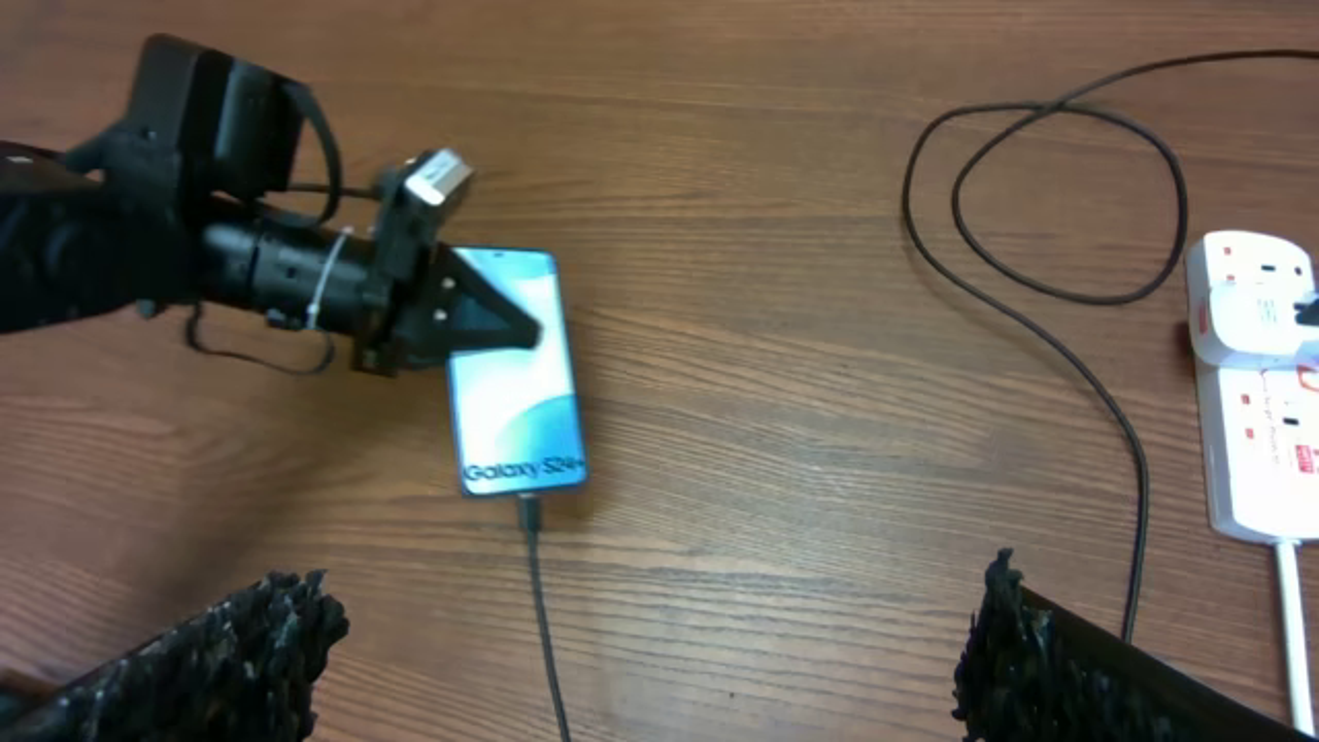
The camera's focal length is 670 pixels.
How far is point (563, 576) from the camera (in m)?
0.45
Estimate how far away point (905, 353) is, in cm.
47.7
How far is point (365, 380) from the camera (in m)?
0.53
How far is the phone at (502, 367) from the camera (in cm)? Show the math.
Real span ≈ 7.3 cm
Edge pixels: (450, 375), (570, 359)
Span in the image = √((570 - 450)² + (375 - 359)²) = 121 px
Distance = focal length × real span / span in the image = 670 × 7.3 / 121 = 40.4 cm
